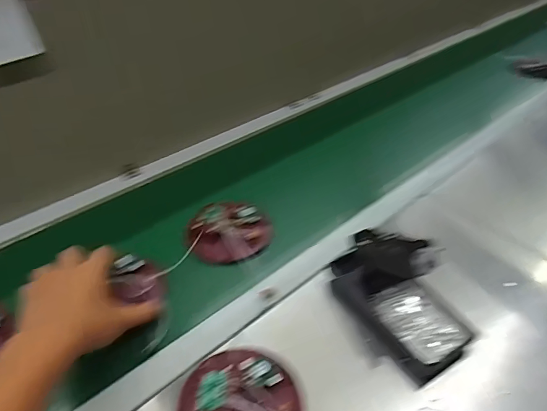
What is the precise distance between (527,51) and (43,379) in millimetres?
1547

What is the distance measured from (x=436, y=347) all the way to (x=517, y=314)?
54.8 centimetres

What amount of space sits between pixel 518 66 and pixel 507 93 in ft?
0.269

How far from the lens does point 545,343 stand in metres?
0.778

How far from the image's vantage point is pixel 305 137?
1.237m

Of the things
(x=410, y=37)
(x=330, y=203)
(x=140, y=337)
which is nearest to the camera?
(x=140, y=337)

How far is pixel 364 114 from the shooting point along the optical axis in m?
1.138

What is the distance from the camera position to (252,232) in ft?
1.861

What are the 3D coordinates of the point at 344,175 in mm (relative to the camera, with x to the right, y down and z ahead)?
(217, -92, 1241)

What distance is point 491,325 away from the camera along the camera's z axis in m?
0.903

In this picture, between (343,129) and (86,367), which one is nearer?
(86,367)

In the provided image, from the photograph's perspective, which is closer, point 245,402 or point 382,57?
point 245,402

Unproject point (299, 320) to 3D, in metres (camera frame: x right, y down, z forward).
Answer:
(0.062, 0.270, 0.953)

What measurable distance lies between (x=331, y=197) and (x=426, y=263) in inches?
34.78

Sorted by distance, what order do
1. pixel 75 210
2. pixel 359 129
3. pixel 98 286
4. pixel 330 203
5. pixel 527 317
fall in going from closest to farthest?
1. pixel 98 286
2. pixel 75 210
3. pixel 527 317
4. pixel 359 129
5. pixel 330 203

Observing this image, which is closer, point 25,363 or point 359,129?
point 25,363

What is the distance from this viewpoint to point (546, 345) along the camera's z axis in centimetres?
77.7

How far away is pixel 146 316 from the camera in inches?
17.90

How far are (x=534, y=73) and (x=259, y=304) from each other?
1.008 metres

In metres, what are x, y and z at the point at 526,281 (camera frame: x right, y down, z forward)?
(0.519, 0.157, 0.830)

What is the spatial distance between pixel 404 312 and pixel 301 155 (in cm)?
84.5

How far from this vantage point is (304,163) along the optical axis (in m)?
1.269

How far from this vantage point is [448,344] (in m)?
0.428
